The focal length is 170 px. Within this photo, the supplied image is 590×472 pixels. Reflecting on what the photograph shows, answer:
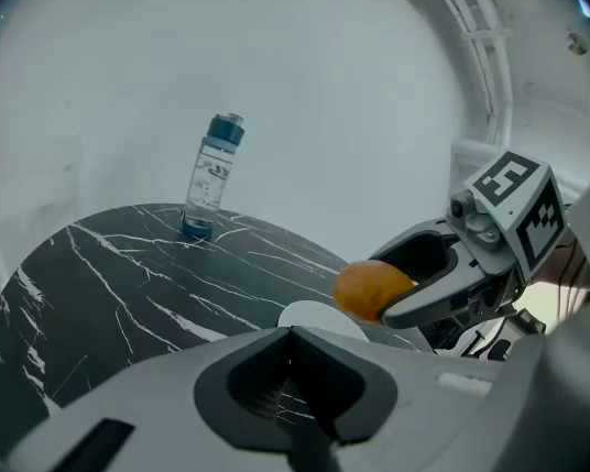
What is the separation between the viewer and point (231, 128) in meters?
0.272

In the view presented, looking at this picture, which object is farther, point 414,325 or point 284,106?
point 284,106

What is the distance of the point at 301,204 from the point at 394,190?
2.220 feet

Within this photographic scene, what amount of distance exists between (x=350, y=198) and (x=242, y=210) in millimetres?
571

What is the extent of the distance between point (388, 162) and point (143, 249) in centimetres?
117.7

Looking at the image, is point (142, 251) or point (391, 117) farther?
point (391, 117)

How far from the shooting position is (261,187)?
0.703m

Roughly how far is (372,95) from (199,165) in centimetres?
95.7

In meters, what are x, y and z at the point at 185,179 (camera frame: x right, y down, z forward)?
(-0.421, -0.220, 0.556)

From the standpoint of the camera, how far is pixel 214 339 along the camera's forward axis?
147 mm

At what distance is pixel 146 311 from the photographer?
0.132 metres

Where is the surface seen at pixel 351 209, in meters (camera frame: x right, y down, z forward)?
(0.321, -0.151, 0.913)

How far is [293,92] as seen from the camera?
0.576m

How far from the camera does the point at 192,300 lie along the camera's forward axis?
179mm

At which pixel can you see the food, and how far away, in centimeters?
[373, 288], 14.0 centimeters

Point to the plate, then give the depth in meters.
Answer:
(307,315), 0.234 meters

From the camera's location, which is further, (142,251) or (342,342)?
(142,251)

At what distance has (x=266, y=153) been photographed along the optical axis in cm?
65.2

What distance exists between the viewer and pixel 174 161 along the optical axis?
1.684ft

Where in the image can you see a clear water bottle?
[211, 176]
